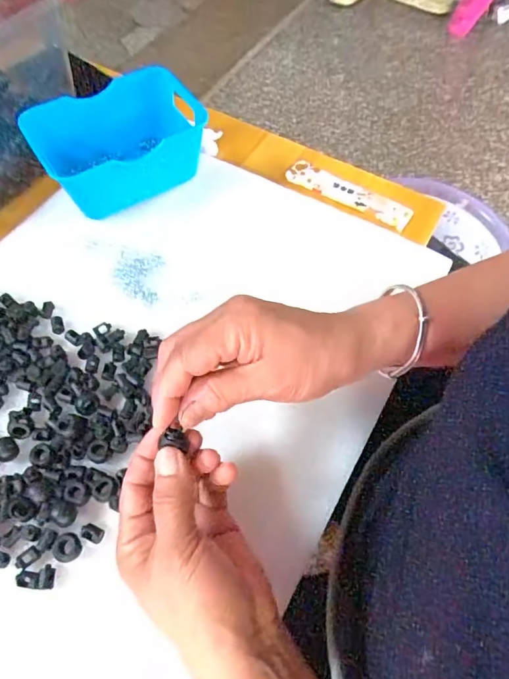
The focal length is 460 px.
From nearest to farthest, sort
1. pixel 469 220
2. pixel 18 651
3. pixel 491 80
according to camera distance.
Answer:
pixel 18 651, pixel 469 220, pixel 491 80

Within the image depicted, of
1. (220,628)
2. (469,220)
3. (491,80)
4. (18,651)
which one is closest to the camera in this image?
(220,628)

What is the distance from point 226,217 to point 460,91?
1.28 m

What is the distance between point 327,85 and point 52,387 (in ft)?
4.29

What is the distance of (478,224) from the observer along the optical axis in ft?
2.47

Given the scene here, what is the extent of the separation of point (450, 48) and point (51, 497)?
67.17 inches

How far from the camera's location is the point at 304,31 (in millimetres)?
1395

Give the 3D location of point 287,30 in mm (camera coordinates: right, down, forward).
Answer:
(99, -938, 1394)

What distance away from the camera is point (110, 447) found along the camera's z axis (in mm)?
331

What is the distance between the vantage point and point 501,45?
4.766 feet

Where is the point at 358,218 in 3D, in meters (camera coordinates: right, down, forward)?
(0.103, -0.121, 0.457)

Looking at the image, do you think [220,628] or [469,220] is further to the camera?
[469,220]

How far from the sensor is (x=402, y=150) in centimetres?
123.3

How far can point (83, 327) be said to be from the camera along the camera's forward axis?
0.39 m

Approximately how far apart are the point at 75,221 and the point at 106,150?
8.0cm

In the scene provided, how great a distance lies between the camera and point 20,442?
1.103 feet

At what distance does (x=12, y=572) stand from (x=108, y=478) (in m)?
0.08

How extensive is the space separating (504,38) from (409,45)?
0.30 metres

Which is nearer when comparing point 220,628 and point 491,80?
point 220,628

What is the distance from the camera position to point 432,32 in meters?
1.46

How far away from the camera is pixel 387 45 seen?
4.654 feet

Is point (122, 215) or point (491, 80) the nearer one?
point (122, 215)

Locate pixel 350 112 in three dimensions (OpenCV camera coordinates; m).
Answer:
(0.265, -0.628, 1.274)
